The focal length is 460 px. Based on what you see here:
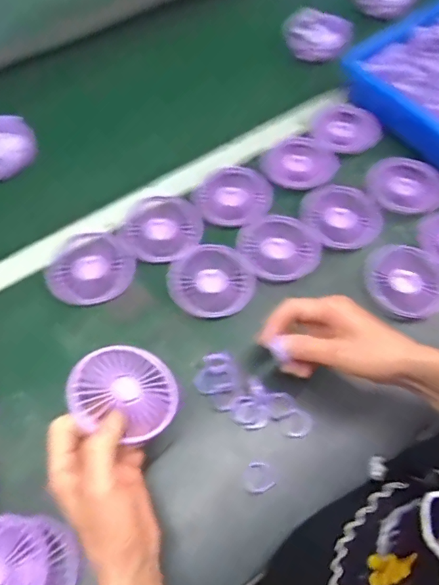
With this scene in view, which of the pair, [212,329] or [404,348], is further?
[212,329]

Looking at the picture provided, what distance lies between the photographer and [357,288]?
52.7 cm

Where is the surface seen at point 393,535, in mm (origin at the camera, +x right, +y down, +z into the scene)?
(103, 145, 275)

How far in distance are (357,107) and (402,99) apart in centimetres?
7.0

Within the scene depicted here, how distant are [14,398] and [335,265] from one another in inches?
14.97

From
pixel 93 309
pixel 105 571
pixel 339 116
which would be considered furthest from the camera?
pixel 339 116

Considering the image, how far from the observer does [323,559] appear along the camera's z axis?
37.6cm

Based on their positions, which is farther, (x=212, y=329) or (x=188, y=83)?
(x=188, y=83)

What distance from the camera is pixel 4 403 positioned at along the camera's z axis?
18.42 inches

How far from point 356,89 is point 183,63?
57.7cm

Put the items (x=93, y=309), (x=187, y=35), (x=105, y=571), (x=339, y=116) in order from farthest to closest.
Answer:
(x=187, y=35), (x=339, y=116), (x=93, y=309), (x=105, y=571)

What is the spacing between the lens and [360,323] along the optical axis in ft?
1.354

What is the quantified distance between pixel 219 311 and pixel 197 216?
12.7 centimetres

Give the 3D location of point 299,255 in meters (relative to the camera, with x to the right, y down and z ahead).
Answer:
(0.095, -0.044, 0.549)

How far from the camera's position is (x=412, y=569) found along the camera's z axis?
24.3 cm

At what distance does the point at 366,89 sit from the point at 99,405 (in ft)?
1.741

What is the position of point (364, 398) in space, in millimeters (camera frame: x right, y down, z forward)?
(159, 116, 503)

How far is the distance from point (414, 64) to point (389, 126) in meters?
0.102

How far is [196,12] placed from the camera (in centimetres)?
100.5

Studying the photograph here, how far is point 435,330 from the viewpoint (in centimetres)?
52.1

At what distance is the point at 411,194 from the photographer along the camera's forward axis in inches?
23.15

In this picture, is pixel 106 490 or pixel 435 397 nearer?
pixel 106 490

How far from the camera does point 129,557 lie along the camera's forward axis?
0.312 m
